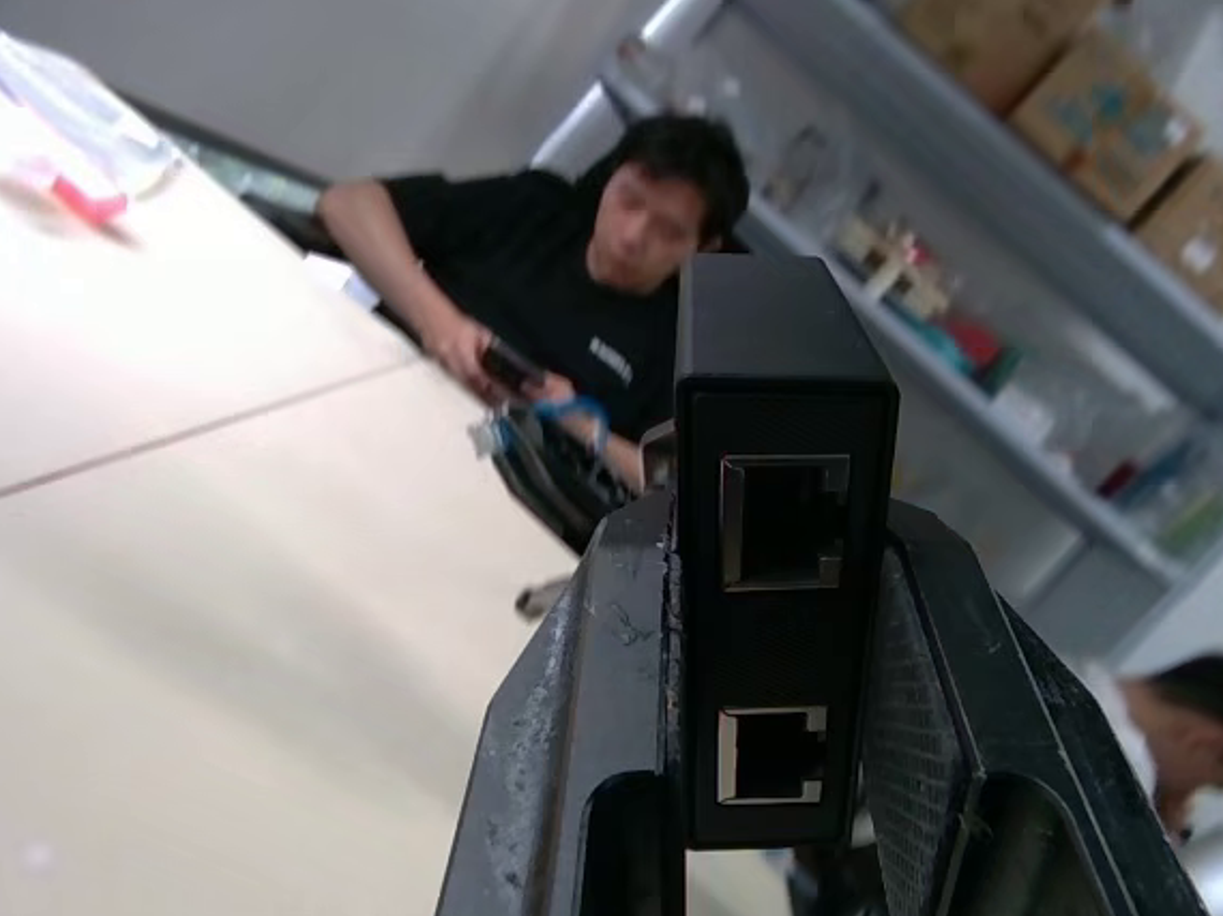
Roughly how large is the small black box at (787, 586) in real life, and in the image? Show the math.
Actual span ≈ 7.0 cm
Opposite edges: (787, 258), (787, 844)
Span in pixels = 844 − 258 = 586 px
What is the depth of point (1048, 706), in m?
0.064
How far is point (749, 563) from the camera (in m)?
0.082
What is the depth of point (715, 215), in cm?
113.1
